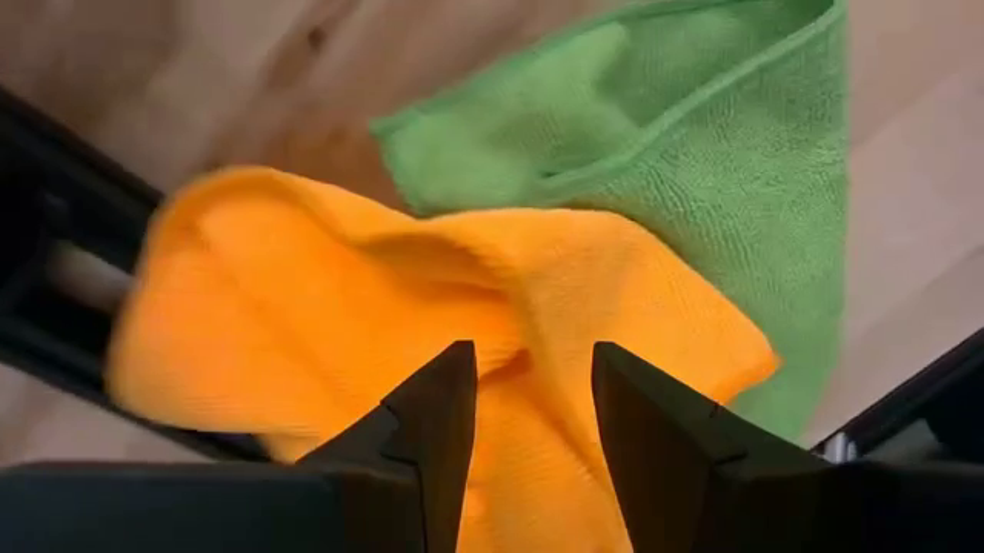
Horizontally, the orange towel seen at (432, 324) is offset from the gripper to the left.
